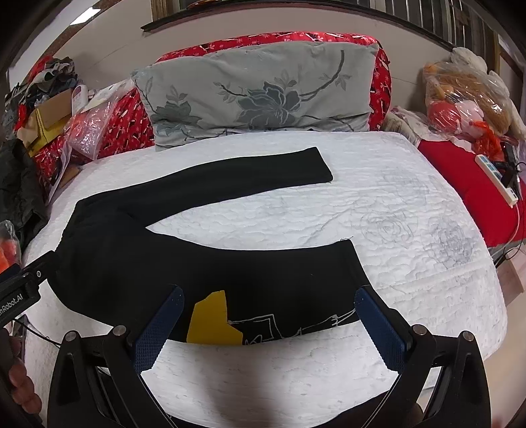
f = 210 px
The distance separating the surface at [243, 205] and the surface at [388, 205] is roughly 8.9 inches.
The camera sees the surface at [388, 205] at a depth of 11.1 inches.
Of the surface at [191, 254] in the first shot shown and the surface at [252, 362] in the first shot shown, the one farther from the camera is the surface at [191, 254] in the first shot shown.
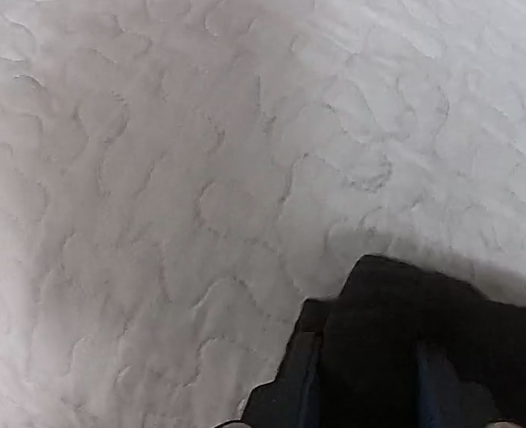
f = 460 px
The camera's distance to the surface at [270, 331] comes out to 5.6 inches.
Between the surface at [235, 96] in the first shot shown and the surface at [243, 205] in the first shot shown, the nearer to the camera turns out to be the surface at [243, 205] in the first shot shown.
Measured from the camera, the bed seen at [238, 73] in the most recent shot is 6.3 inches away.
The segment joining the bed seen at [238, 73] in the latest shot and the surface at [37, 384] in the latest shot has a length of 5.1 inches.
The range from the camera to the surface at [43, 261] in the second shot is 5.7 inches.
